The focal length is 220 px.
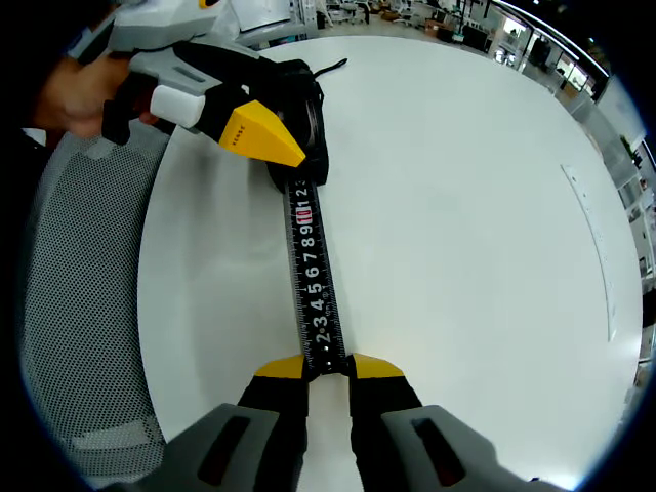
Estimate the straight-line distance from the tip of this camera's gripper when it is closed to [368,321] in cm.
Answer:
2.8

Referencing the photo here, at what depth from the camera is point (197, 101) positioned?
7.5 cm

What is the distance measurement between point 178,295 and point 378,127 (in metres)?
0.236

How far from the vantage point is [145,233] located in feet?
0.542

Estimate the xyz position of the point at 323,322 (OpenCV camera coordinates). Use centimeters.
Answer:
(-0.4, 3.8, 11.7)

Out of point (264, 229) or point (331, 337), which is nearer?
point (331, 337)

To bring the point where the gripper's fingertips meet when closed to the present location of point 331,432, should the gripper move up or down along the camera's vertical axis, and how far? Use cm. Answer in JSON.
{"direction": "down", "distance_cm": 5.7}

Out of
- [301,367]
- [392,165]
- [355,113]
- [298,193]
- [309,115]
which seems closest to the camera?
[301,367]

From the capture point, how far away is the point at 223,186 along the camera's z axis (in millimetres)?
172

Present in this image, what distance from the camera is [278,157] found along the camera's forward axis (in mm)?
110

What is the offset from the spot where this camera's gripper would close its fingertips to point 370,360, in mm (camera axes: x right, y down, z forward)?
(15, -10, -30)

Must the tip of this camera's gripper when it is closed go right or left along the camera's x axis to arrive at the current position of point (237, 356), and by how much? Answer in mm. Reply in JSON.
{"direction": "left", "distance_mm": 68}

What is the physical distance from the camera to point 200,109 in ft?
0.260

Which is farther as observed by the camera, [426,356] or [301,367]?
[426,356]

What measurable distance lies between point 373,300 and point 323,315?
0.118 feet

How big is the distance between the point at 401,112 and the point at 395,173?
0.096 meters

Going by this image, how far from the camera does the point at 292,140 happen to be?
108 millimetres

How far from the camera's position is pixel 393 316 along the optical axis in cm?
13.1

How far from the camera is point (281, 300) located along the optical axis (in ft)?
0.454

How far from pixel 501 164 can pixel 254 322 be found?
0.916ft

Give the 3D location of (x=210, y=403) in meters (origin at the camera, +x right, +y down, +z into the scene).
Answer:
(-0.091, 0.113, 0.116)

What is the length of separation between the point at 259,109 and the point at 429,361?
184 mm

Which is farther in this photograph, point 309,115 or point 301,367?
point 309,115

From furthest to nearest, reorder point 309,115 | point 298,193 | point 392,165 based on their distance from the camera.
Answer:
point 392,165
point 298,193
point 309,115

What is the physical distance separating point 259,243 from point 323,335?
81mm

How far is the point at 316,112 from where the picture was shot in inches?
4.47

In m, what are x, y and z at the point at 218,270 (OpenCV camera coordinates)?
(-0.084, 0.012, 0.147)
